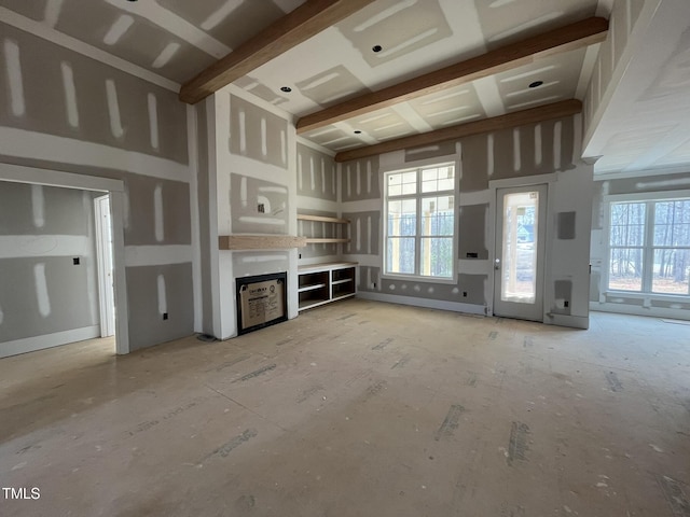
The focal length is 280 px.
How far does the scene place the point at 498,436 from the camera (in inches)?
74.8

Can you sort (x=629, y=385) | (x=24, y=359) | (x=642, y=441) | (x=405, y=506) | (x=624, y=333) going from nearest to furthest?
(x=405, y=506)
(x=642, y=441)
(x=629, y=385)
(x=24, y=359)
(x=624, y=333)

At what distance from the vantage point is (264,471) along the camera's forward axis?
63.9 inches

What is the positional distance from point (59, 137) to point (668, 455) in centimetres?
559

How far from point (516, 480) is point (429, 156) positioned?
5.05 metres

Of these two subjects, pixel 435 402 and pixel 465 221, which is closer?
pixel 435 402

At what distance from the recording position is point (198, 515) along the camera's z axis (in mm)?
1352

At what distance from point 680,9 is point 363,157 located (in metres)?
5.04

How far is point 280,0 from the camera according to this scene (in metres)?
2.40

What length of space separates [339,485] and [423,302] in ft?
14.5

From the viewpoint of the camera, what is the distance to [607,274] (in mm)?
5500

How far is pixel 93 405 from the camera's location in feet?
7.50

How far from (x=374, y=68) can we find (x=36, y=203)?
4.34 meters

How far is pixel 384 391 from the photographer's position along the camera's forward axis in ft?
8.15

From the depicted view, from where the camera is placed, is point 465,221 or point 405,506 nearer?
point 405,506

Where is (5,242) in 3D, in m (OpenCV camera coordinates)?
(-3.78, -0.17, 3.14)

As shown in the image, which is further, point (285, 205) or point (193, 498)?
point (285, 205)

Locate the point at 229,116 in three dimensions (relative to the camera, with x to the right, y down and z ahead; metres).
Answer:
(-1.54, -1.88, 3.74)

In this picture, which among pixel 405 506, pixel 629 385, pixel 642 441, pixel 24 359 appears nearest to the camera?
pixel 405 506

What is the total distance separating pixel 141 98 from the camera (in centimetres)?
341

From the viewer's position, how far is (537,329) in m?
4.21

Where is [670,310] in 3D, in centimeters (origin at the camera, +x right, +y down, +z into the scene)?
(564, 91, 489)

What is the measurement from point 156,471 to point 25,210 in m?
3.59
